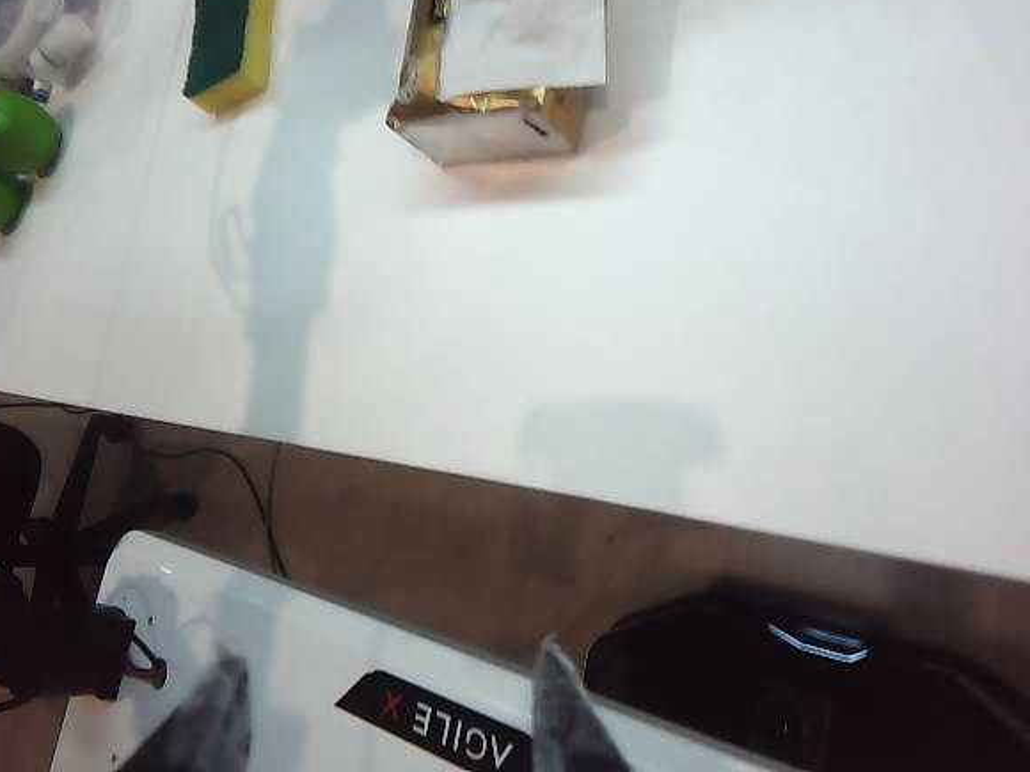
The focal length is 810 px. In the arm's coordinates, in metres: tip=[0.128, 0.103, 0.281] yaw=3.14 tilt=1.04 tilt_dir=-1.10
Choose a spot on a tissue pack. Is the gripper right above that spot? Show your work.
Tissue pack: at (522, 123)
Where the gripper would land: (899, 638)
Error right in the image ≈ -0.130 m
Error up in the image ≈ 0.240 m
Image right, in the arm's axes = (cos(yaw), sin(yaw)) = (cos(3.14), sin(3.14)) = (-1.000, 0.002)
Image up, in the arm's axes = (-sin(yaw), cos(yaw)) = (-0.002, -1.000)
Move = error right * image right + error up * image up = -0.130 * (-1.000, 0.002) + 0.240 * (-0.002, -1.000) = (0.130, -0.240) m
Target = tip + move = (0.128, 0.103) + (0.130, -0.240) = (0.258, -0.137) m
Length of the move = sqrt(0.130^2 + (-0.240)^2) = 0.273 m
Lined up (within 0.02 m)? 0.273 >= 0.02, so no
